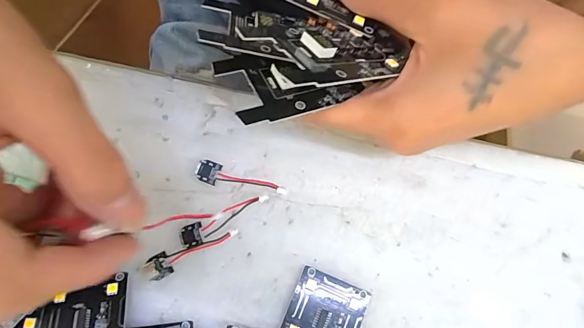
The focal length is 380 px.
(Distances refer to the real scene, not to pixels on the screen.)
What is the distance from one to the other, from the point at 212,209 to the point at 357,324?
97 mm

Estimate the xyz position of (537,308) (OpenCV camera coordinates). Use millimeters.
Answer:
(130, 77, 199)

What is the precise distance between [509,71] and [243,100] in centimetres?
13.4

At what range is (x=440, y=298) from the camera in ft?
0.66

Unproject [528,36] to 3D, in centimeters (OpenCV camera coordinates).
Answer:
(9.4, -5.1, 15.0)

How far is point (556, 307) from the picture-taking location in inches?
7.87

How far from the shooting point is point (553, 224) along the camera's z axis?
208 millimetres

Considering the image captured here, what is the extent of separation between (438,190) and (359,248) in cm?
5.5

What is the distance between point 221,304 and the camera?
7.75 inches

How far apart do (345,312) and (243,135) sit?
0.361 feet

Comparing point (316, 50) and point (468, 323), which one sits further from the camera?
point (468, 323)

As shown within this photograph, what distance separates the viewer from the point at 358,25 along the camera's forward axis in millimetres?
181

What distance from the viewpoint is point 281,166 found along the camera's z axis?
0.21 m

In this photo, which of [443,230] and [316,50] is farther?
[443,230]

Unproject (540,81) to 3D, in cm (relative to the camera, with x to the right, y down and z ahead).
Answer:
(10.4, -3.4, 15.6)

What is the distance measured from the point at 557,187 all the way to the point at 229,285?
7.49 inches

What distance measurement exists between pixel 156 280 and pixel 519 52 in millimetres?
199

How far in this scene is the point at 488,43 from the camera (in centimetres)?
15.5

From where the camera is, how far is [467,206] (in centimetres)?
20.8

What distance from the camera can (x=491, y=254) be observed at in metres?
0.20

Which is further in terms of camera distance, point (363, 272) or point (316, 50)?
point (363, 272)
